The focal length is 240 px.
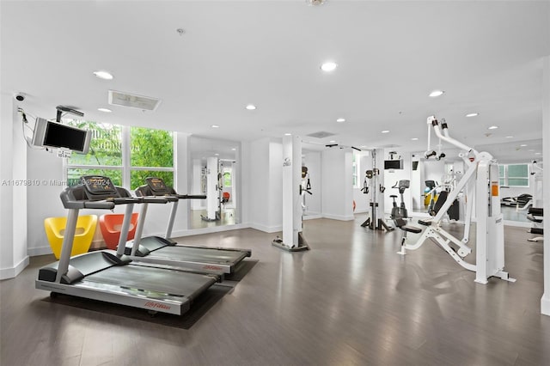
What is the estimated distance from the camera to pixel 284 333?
2.17 meters

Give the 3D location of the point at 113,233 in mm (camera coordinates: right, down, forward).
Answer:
(-3274, 1016, 4855)

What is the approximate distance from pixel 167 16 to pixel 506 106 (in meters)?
5.20

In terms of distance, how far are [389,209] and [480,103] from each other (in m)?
7.80

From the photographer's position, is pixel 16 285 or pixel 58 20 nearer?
pixel 58 20

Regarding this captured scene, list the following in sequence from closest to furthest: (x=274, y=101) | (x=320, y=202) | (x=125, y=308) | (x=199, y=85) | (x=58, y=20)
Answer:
(x=58, y=20)
(x=125, y=308)
(x=199, y=85)
(x=274, y=101)
(x=320, y=202)

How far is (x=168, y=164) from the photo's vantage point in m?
6.20

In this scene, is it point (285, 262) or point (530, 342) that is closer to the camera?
point (530, 342)

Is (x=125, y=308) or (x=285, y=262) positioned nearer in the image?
(x=125, y=308)

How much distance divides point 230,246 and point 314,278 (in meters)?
2.41

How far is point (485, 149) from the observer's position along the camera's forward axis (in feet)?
25.8

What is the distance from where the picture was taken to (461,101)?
12.3 feet

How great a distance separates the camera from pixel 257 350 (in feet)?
6.41

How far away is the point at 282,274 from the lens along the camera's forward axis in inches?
142

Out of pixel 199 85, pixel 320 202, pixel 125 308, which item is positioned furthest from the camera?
pixel 320 202

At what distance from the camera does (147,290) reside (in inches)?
105

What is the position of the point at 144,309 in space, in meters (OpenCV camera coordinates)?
(-1.43, 1.39, 2.64)

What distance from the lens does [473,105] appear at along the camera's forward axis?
392 centimetres

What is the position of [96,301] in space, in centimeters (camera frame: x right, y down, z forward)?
(-208, 139, 281)

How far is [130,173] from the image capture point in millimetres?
5680

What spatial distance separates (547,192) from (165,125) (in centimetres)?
612

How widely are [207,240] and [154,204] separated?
5.14ft

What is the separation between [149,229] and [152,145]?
207 cm
